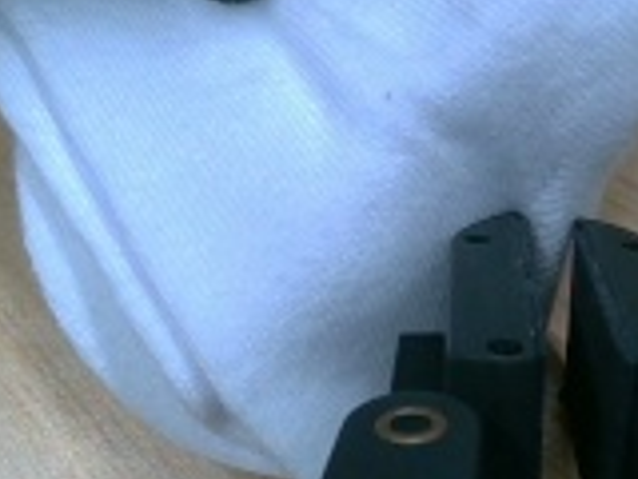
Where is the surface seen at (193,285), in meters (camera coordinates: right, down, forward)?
(-0.013, 0.005, 0.094)

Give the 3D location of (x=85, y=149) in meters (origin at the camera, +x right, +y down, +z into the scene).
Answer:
(-0.024, -0.010, 0.099)

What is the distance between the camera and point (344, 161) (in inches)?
3.80

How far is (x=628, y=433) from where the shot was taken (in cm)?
6.9

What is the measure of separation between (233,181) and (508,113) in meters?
0.03

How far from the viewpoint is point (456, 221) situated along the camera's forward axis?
98 mm

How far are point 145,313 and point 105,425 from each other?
0.03 meters

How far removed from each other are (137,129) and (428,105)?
3.2 centimetres

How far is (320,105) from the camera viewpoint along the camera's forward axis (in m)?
0.10

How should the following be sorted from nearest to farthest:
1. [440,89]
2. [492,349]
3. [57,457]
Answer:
[492,349] < [440,89] < [57,457]

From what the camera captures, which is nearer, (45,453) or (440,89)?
(440,89)

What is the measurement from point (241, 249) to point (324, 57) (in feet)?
0.08

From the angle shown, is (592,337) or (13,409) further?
(13,409)

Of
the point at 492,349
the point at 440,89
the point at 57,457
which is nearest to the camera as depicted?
the point at 492,349

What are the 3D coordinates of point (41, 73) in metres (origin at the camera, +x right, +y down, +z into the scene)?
(-0.030, -0.018, 0.103)

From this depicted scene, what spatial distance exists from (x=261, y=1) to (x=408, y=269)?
3.6 cm

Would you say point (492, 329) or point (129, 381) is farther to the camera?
point (129, 381)

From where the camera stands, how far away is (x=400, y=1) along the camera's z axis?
0.342 ft

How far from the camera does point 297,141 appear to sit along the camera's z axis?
0.10m

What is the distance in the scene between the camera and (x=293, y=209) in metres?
0.10

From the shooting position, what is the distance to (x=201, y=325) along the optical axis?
0.09m

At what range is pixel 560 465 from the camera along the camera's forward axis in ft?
0.30
